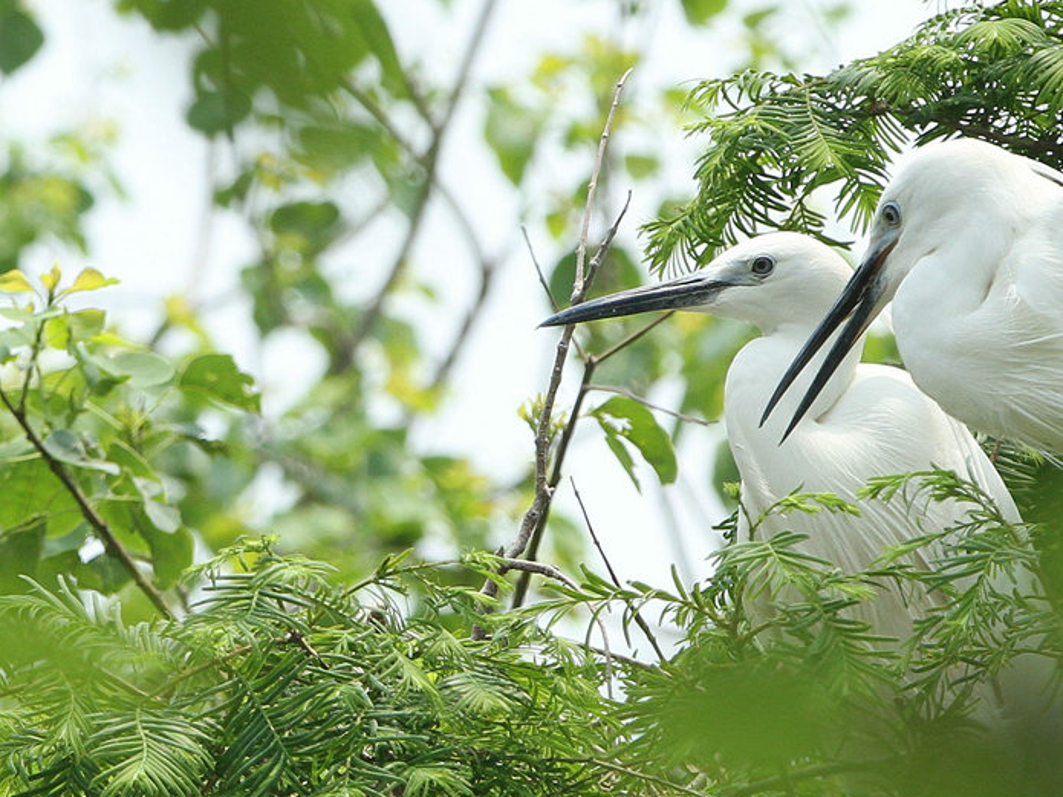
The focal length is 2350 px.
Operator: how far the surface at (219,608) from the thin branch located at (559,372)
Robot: 31.7 centimeters
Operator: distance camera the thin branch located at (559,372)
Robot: 119.3 centimeters
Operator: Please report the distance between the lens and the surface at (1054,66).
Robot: 118.0 centimeters
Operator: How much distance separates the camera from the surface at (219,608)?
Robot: 91.3 centimeters
